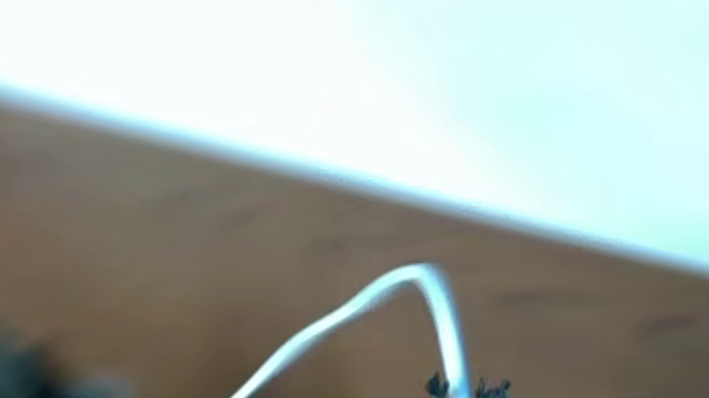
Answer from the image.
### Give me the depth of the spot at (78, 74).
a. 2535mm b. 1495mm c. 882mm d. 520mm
c

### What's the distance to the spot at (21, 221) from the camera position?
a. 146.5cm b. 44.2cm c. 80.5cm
c

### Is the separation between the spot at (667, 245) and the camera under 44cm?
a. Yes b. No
b

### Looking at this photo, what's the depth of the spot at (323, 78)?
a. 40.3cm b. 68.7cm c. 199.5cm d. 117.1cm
b

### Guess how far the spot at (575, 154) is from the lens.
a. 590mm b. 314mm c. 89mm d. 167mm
a

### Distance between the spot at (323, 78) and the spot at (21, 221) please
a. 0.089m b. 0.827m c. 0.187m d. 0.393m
d

